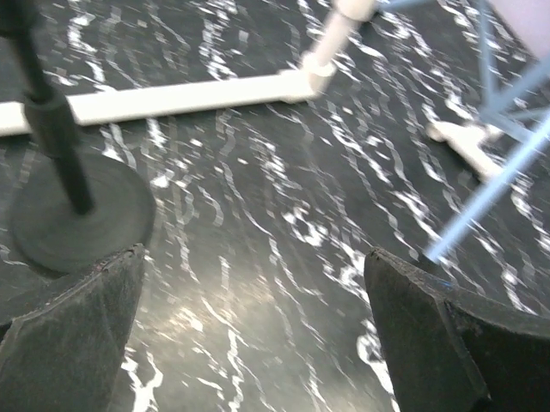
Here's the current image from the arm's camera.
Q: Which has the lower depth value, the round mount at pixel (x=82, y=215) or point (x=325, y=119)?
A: The round mount at pixel (x=82, y=215).
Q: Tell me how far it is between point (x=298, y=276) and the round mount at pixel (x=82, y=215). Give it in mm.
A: 190 millimeters.
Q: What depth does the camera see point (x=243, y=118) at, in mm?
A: 396 millimeters.
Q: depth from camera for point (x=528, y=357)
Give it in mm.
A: 62 millimeters.
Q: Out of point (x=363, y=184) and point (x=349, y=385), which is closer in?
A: Point (x=349, y=385).
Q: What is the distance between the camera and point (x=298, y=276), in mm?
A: 336 millimeters.
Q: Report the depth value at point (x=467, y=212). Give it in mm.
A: 339 millimeters.
